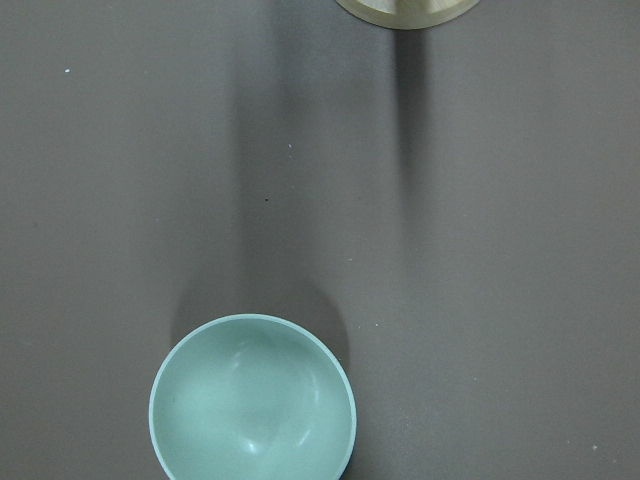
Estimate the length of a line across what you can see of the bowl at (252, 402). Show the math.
Actual span: about 13.2 cm
Edges: (150, 397), (352, 397)
Apparent span = 352 - 150 = 202 px
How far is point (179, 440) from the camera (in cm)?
31.9
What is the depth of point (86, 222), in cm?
35.8
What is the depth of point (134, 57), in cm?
35.2
